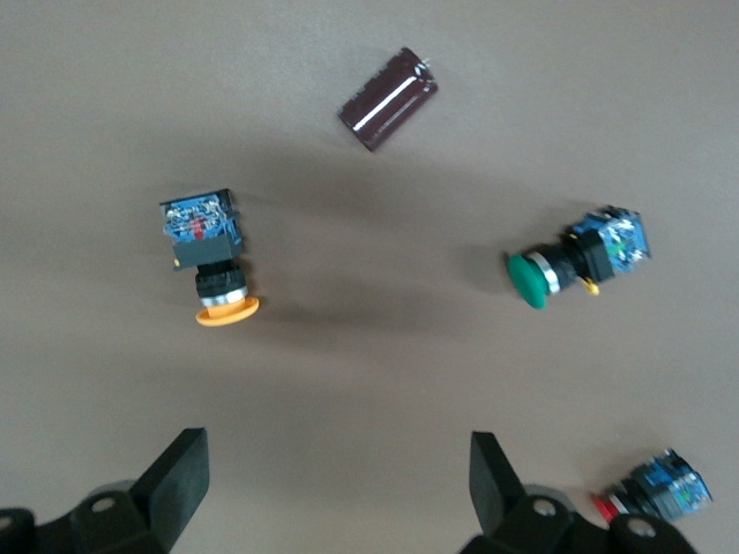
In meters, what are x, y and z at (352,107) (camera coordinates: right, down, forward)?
(-0.011, -0.092, 0.240)

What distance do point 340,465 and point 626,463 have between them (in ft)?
0.768

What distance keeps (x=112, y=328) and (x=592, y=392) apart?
351mm

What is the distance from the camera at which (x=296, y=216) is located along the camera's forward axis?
282mm

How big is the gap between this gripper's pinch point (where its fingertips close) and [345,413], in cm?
17.6

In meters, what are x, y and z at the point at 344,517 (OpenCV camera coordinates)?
(-0.023, 0.199, 0.370)

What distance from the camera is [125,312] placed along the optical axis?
0.983ft

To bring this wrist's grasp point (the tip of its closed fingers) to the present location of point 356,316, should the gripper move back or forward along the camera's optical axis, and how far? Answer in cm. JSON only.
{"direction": "forward", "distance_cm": 14.4}

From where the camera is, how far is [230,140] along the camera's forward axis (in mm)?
265

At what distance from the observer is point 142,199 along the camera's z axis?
0.275 meters

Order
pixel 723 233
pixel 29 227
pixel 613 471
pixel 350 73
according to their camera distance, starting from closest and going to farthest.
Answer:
pixel 350 73 < pixel 29 227 < pixel 723 233 < pixel 613 471

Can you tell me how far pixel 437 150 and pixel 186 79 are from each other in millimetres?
151

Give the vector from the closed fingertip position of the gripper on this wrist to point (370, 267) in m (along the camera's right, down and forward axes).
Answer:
(0.009, -0.067, 0.132)

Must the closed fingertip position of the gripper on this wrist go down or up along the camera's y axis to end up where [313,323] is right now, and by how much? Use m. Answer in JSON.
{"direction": "up", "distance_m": 0.029}

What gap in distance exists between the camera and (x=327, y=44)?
250 mm

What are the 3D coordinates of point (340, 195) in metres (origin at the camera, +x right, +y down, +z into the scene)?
(-0.020, -0.052, 0.279)

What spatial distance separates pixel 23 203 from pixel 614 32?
14.43 inches

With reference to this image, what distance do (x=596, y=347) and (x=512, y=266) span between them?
0.101 m

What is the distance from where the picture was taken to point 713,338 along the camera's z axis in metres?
0.326

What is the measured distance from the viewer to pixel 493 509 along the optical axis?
0.392 ft

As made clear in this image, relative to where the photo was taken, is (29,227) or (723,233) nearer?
(29,227)

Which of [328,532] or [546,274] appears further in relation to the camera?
[328,532]

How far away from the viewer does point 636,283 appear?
308mm

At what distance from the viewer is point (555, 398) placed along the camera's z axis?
0.338m

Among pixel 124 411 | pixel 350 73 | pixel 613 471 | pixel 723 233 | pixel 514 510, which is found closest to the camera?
pixel 514 510

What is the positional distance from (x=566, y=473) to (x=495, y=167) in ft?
0.847
